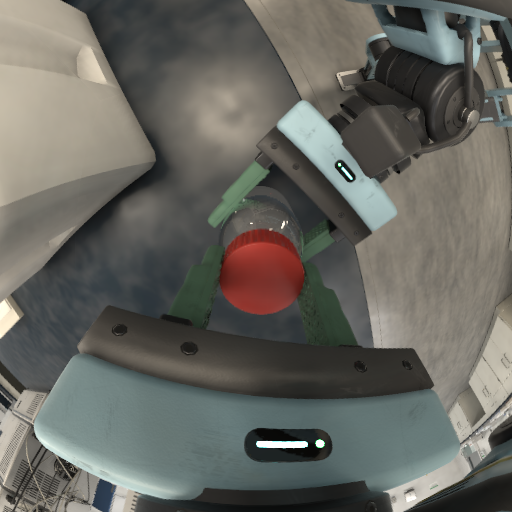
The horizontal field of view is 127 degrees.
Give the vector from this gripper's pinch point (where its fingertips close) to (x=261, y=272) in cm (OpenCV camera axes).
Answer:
(0.0, 0.2, -2.0)

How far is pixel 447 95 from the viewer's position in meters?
0.080

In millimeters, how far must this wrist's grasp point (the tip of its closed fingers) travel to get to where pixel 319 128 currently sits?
100

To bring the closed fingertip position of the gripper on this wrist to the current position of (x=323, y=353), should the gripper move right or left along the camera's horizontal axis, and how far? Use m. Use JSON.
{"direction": "right", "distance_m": 0.017}

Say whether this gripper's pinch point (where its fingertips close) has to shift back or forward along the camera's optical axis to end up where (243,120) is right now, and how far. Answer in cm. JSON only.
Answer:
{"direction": "forward", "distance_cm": 6.2}

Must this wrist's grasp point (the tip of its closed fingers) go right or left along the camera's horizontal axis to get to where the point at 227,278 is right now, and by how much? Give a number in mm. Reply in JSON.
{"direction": "left", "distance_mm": 20}

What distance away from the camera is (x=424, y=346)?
155.1 centimetres

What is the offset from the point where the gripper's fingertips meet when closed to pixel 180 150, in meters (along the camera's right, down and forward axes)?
(-0.087, -0.125, 0.076)

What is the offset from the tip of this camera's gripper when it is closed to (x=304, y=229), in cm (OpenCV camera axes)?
(5.4, -3.9, 11.6)

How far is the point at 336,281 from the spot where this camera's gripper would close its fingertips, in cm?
18.5

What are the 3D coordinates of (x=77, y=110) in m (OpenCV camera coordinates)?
(-0.140, -0.114, 0.116)

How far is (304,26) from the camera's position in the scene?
0.659m

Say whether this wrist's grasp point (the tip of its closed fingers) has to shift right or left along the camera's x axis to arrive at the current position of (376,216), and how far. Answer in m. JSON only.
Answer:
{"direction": "right", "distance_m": 0.088}

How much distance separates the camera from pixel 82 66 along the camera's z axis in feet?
0.466

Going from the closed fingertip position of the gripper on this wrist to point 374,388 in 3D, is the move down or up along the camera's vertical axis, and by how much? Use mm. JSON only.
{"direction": "down", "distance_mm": 30}

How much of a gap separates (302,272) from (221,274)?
47 millimetres

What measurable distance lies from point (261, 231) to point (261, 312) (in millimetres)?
52

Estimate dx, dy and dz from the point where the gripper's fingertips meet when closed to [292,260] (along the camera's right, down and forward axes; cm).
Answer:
(1.7, -0.5, -2.3)

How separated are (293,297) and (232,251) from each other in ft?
0.157

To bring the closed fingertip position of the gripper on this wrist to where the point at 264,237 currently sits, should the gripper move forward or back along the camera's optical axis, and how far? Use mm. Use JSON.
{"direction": "back", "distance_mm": 22}
